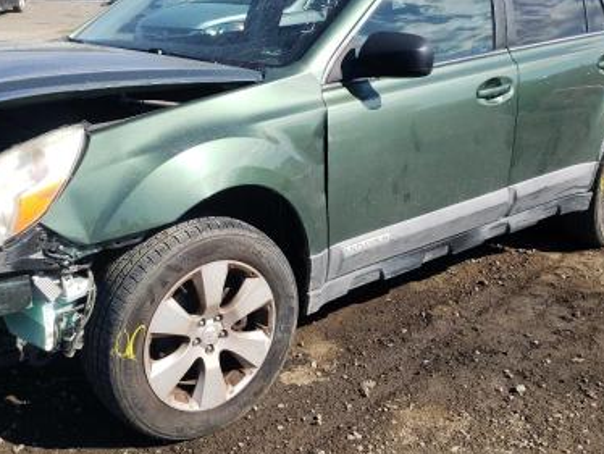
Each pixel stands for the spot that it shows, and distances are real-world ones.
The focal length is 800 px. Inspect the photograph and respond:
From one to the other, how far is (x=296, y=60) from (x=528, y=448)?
1.76 meters

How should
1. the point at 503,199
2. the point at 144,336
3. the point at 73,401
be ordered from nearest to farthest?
the point at 144,336, the point at 73,401, the point at 503,199

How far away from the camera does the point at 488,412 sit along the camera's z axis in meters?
3.35

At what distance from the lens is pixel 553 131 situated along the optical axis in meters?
4.28

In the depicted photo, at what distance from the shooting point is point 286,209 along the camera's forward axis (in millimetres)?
3183

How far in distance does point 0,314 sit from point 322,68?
155 cm

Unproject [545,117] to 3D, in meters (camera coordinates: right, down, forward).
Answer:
(1.25, -0.57, 4.18)

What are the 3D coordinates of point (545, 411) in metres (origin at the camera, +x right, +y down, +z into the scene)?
(1.00, 0.76, 3.38)

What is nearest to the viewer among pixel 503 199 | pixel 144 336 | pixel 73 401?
pixel 144 336

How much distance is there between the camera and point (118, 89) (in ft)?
9.00

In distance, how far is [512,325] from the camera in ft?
13.6

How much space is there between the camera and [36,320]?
255 cm

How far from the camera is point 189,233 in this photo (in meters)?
2.80

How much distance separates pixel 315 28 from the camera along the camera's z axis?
11.0 feet

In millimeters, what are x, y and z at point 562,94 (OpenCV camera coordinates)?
(1370, -699, 4257)

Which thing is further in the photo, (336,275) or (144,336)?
(336,275)

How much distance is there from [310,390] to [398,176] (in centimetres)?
99

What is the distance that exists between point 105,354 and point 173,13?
1996mm

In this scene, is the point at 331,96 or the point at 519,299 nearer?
the point at 331,96

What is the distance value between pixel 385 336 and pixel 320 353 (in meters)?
0.37

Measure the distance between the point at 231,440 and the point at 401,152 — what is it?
139 centimetres

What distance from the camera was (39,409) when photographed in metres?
3.19

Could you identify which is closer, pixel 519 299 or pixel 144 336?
pixel 144 336
